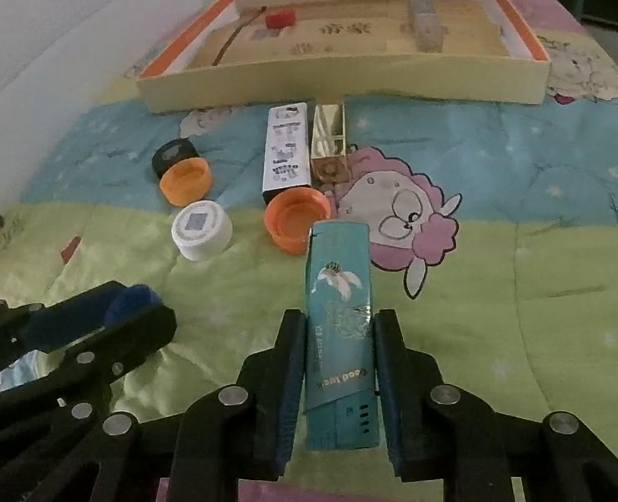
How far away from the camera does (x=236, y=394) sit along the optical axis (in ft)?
0.258

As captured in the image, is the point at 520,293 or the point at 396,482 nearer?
the point at 396,482

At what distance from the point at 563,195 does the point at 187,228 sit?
0.193 meters

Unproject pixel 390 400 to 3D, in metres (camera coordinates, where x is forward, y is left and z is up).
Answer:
(0.079, -0.017, -0.033)

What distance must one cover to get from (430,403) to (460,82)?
0.687 feet

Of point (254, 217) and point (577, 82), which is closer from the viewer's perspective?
point (254, 217)

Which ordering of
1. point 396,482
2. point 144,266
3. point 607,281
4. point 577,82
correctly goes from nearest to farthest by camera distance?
point 396,482, point 607,281, point 144,266, point 577,82

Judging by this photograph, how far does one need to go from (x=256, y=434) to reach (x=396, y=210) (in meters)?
0.134

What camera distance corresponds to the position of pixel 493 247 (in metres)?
0.158

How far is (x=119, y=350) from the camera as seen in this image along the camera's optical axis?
0.126m

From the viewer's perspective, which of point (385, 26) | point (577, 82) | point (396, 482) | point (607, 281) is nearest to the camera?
point (396, 482)

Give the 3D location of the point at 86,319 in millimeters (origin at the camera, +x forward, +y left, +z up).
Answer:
(154, 102, -33)

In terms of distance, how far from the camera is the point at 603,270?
0.453ft

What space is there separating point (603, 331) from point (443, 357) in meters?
0.072

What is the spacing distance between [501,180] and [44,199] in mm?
312

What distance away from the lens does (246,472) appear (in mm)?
67

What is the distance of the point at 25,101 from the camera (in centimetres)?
25.4

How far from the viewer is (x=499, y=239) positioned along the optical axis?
16.0 centimetres

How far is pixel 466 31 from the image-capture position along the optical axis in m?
0.281

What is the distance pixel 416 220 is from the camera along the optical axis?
0.575 feet

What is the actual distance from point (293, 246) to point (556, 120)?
0.185m

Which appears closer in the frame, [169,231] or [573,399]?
[573,399]

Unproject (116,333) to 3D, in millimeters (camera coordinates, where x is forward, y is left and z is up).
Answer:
(130, 73, -32)
